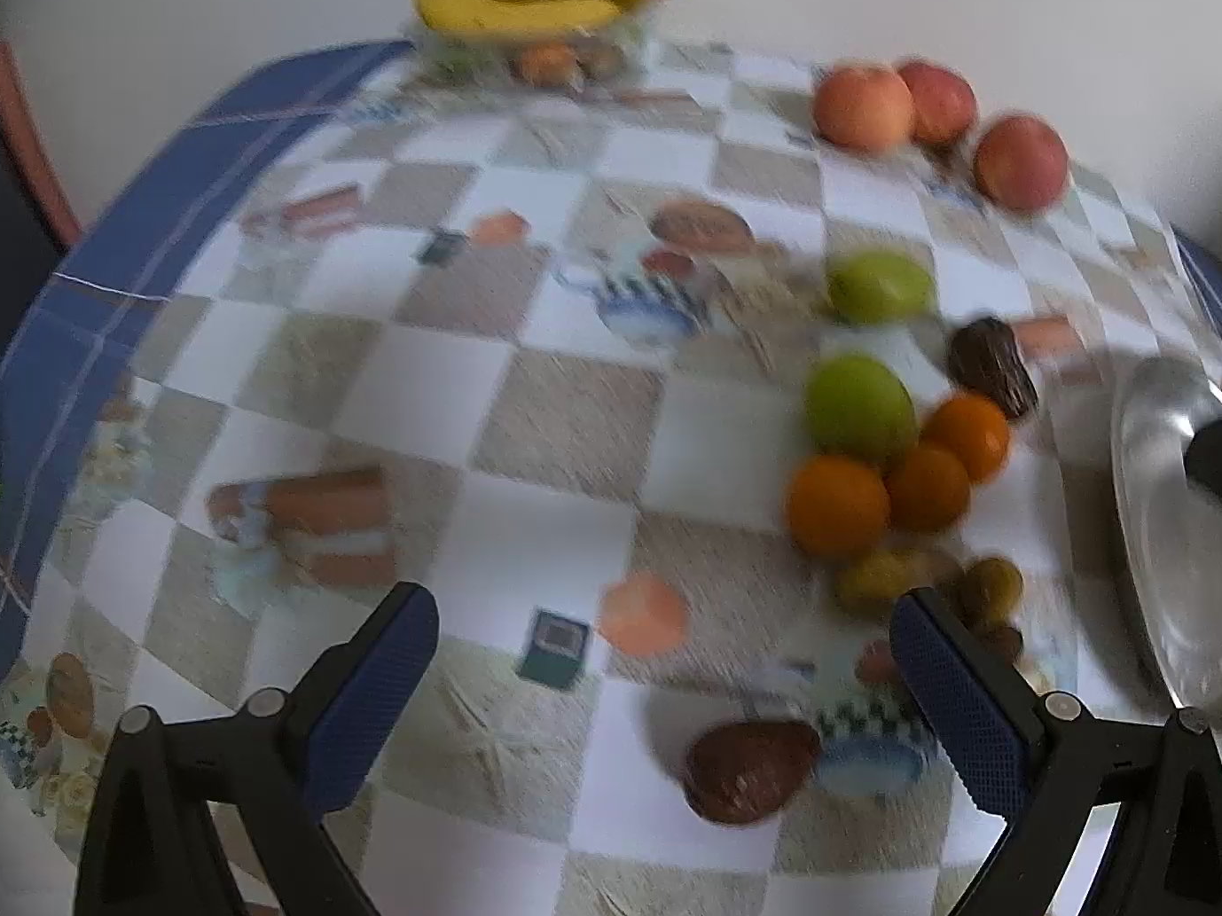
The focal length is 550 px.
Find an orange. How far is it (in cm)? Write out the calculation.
Position in the image: (839, 509)
Opposite edges: (837, 456), (837, 558)
Apparent size = 558 − 456 = 102 px
True size ≈ 3.4 cm
Distance = focal length × true size / apparent size = 550 × 3.4 / 102 = 18.3 cm
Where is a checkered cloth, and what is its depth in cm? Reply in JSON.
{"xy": [549, 458], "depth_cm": 20.0}
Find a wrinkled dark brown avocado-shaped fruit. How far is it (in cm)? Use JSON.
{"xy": [746, 770], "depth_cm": 12.4}
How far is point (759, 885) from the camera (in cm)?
12.8
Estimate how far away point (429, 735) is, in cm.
14.6
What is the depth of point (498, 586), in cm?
17.4
